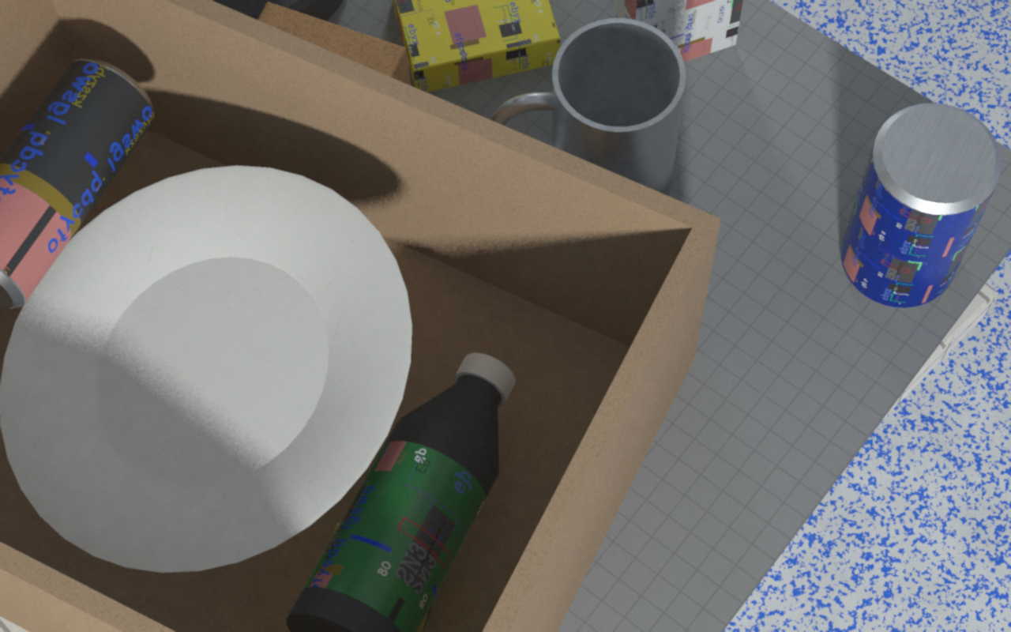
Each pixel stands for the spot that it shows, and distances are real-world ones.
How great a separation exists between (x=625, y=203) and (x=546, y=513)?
16.4cm

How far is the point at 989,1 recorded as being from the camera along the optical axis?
2208 mm

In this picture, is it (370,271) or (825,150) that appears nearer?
(370,271)

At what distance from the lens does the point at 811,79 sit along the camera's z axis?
3.599ft

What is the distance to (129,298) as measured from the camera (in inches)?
37.21

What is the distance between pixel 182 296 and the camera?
36.98 inches

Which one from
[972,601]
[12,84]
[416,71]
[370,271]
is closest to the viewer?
[370,271]

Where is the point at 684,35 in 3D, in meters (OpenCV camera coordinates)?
(0.106, -0.166, 1.076)

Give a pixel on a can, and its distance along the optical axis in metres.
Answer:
(918, 204), 0.925 metres

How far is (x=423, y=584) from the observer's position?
880mm

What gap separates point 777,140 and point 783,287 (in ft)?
0.318

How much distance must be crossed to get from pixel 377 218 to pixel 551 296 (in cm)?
11.1

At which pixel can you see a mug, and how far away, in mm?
[617,94], 1050 mm

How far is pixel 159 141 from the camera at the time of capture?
108.4cm

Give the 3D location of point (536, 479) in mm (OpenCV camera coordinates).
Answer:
(17, 89, 990)

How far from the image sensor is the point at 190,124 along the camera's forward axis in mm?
1048

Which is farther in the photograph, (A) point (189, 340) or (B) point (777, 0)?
(B) point (777, 0)

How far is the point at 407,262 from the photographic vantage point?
1.047 m

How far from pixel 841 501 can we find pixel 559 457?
101.3 centimetres
